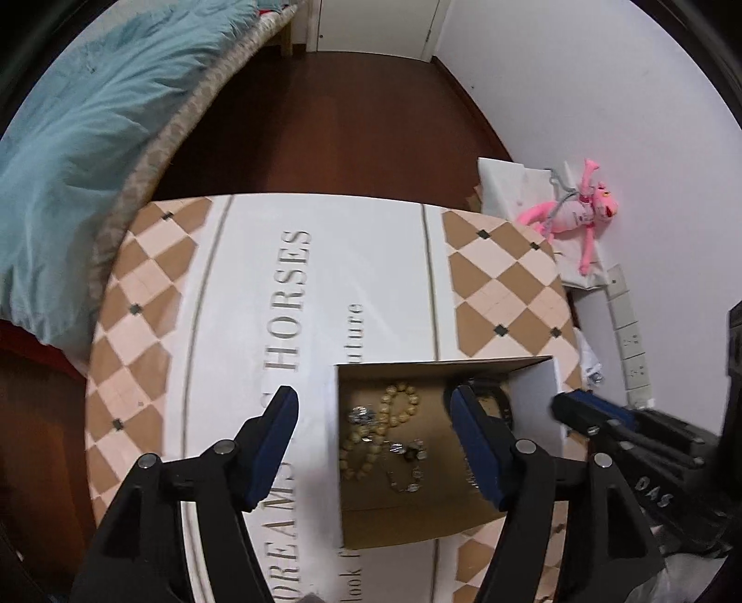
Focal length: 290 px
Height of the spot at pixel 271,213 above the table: 0.0 in
